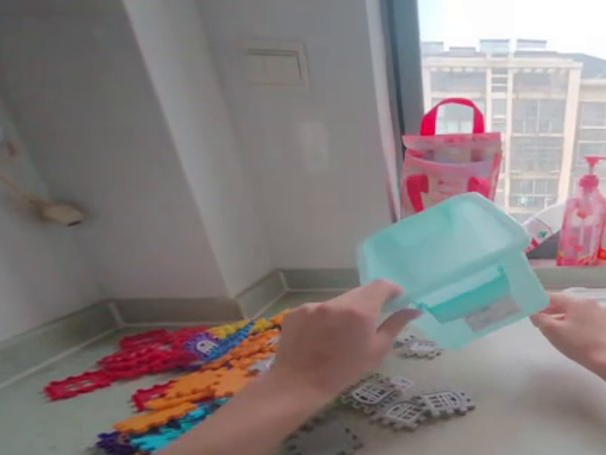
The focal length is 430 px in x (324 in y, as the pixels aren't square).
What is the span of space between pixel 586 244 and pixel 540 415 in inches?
20.01

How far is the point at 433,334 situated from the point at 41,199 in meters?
0.50

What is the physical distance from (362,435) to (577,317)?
0.25m

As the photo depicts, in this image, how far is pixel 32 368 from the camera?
63.2 cm

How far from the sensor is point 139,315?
2.573ft

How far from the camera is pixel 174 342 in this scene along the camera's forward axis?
25.37 inches

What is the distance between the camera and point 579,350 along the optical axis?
0.32 metres

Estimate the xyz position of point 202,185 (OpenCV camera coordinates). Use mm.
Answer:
(-118, -65, 716)

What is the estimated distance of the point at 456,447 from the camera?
0.31 metres

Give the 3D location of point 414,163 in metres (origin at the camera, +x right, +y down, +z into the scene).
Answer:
(0.167, -0.133, 0.702)

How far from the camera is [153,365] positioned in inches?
23.07

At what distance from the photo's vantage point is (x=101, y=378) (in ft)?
1.90

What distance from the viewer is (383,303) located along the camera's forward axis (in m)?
0.37

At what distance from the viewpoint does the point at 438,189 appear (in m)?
0.66

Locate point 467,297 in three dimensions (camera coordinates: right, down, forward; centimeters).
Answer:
(14.1, 7.8, 37.5)
